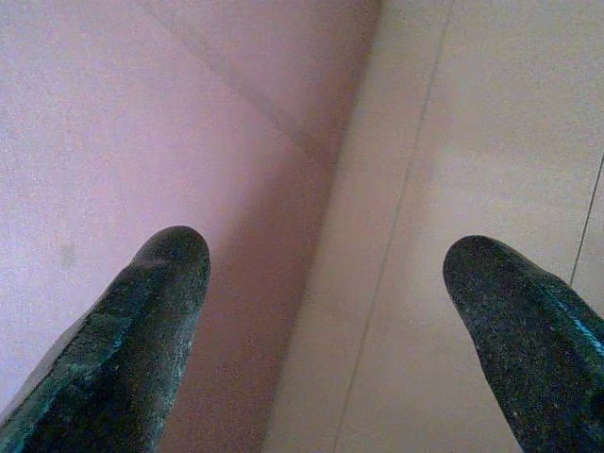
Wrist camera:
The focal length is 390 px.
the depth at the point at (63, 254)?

Its depth is about 324 millimeters.

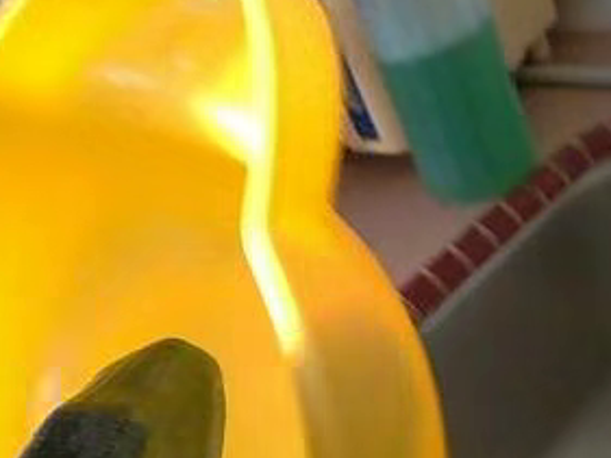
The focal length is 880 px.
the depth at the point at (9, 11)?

Its depth is about 125 millimeters.

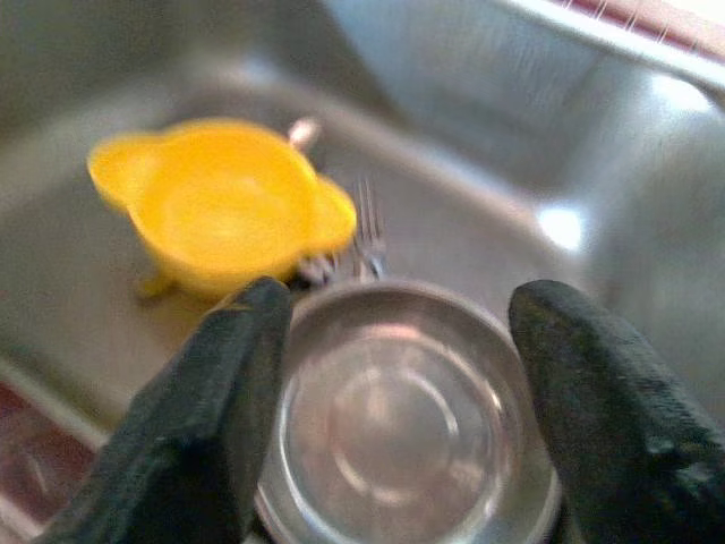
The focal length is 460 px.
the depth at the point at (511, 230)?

Its depth is about 338 millimeters.

